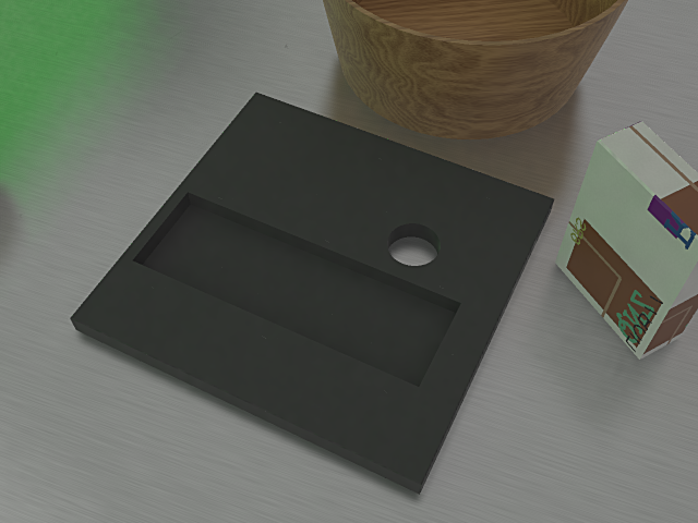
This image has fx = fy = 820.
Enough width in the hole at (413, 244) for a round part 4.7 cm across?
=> No
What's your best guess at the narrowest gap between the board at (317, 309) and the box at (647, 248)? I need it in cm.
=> 1.2
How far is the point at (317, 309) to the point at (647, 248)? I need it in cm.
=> 14.6
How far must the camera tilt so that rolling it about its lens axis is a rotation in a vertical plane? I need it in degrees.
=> 54
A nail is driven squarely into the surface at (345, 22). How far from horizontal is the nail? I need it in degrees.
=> 10
